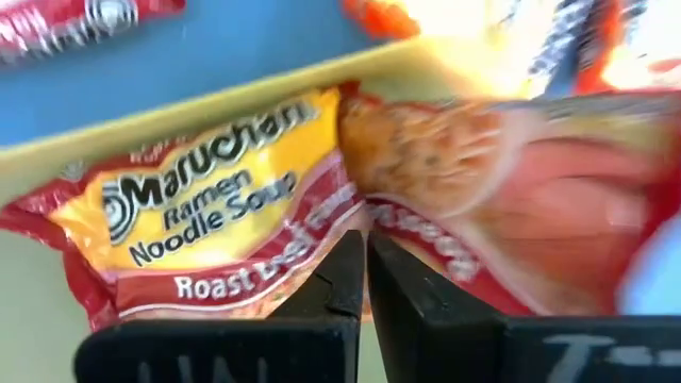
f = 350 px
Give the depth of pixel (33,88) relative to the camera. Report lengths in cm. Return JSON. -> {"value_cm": 14.2}
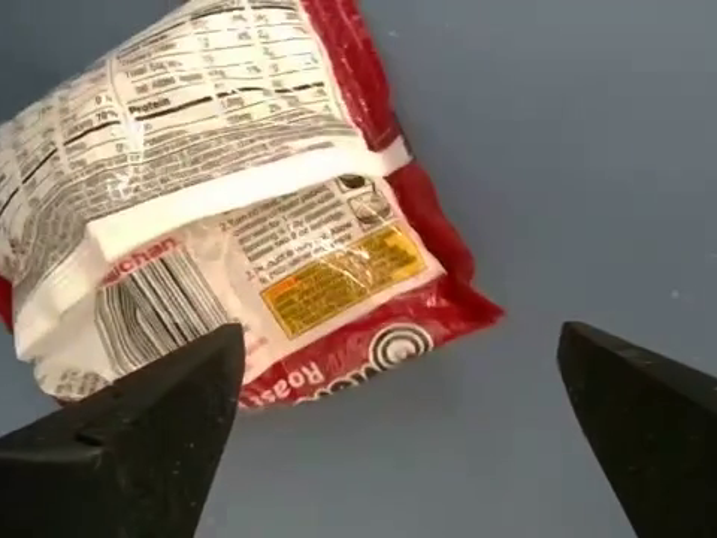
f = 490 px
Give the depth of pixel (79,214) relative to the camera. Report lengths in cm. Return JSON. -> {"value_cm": 11.3}
